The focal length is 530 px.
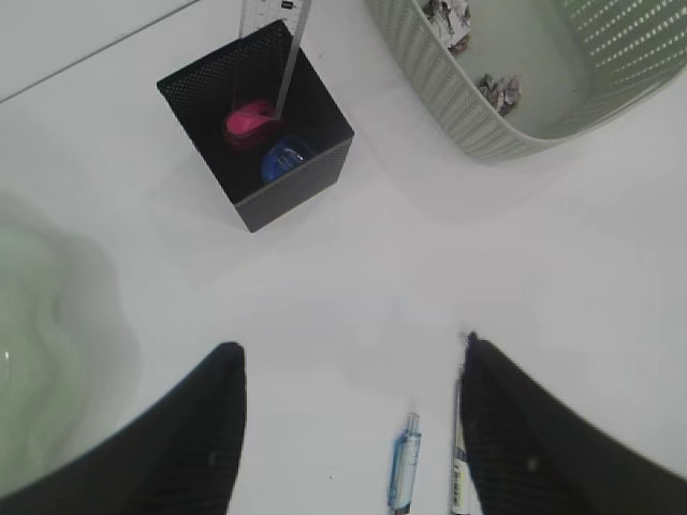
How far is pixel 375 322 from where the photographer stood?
36.2 cm

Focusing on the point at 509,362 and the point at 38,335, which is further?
the point at 38,335

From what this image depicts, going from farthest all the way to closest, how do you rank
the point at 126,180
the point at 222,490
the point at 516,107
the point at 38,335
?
the point at 516,107 → the point at 126,180 → the point at 38,335 → the point at 222,490

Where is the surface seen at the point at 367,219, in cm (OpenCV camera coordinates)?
(1.7, -1.4, 36.9)

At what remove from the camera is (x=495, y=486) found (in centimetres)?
9.9

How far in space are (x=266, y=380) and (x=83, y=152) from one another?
0.194 metres

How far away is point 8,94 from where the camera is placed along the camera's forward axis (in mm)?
352

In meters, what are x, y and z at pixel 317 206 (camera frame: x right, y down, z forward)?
(-0.018, -0.023, 0.366)

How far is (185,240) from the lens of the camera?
0.354 meters

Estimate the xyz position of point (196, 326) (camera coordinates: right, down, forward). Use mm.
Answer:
(-97, 57, 349)

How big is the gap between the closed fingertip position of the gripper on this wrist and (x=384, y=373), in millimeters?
246

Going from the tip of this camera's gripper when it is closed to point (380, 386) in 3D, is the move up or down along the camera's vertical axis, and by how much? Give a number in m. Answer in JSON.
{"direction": "down", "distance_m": 0.067}

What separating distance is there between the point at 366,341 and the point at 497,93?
0.193 meters

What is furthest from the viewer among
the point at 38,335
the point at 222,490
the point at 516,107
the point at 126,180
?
the point at 516,107

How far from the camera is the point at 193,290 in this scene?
35.1 cm

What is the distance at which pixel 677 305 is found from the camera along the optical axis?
387mm

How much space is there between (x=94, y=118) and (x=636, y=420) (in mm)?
426

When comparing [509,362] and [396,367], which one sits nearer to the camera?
[509,362]

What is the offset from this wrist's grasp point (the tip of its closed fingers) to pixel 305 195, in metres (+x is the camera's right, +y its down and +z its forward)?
(-0.027, -0.061, 0.224)

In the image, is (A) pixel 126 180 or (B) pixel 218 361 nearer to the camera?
(B) pixel 218 361

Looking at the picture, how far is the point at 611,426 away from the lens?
372 millimetres

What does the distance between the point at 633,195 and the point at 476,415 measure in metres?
0.348

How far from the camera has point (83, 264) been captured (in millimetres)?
345

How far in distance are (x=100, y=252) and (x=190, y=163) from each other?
82mm

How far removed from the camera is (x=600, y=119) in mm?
308

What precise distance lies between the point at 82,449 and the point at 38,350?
6.8 cm

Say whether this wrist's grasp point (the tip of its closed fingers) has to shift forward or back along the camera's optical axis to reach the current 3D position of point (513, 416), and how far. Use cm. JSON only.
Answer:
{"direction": "back", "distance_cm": 3.2}
